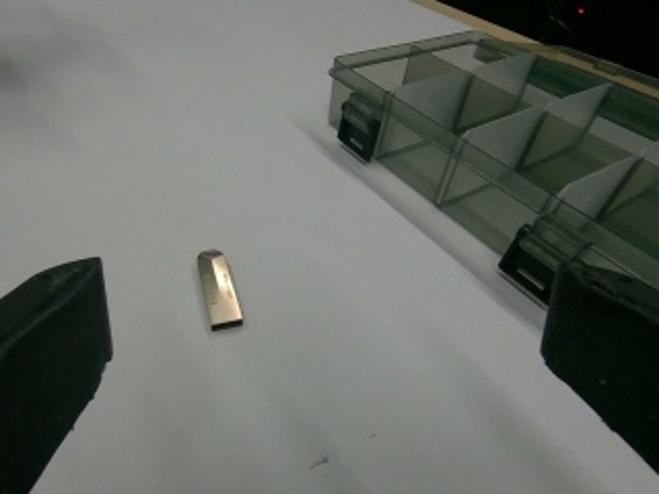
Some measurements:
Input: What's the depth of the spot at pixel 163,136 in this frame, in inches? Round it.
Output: 10
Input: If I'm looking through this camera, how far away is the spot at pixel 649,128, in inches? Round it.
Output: 10
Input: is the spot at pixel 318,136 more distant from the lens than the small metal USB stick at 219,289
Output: Yes
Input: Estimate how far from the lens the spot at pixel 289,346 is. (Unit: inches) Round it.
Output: 6
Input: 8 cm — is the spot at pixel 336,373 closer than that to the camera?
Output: No
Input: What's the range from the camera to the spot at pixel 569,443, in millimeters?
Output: 154
